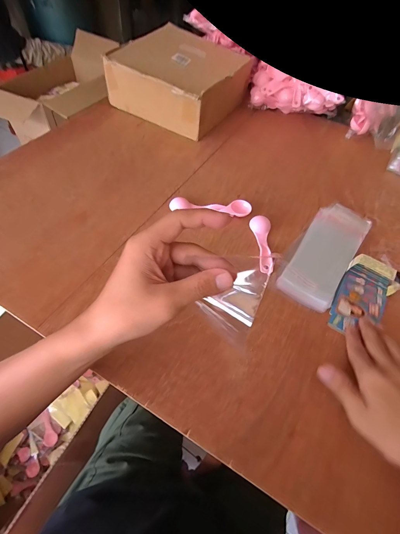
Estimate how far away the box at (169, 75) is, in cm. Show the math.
Edges: (106, 53), (235, 108)
True span across the line of sight ≈ 33.5 cm
Span in pixels = √((235 − 106)² + (108 − 53)²) = 140 px
Focal length ≈ 260 px
Depth = focal length × true span ÷ span in pixels = 260 × 33.5 ÷ 140 = 62.2 cm
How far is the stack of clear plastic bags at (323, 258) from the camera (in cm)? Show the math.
Edges: (346, 207), (297, 302)
True span across the line of sight ≈ 16.8 cm
Span in pixels = √((346 − 297)² + (302 − 207)²) = 107 px
Depth = focal length × true span ÷ span in pixels = 260 × 16.8 ÷ 107 = 40.8 cm
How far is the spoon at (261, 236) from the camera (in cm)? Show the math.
Edges: (256, 215), (270, 274)
True span across the line of sight ≈ 9.6 cm
Span in pixels = √((270 − 256)² + (274 − 215)²) = 61 px
Depth = focal length × true span ÷ span in pixels = 260 × 9.6 ÷ 61 = 40.9 cm
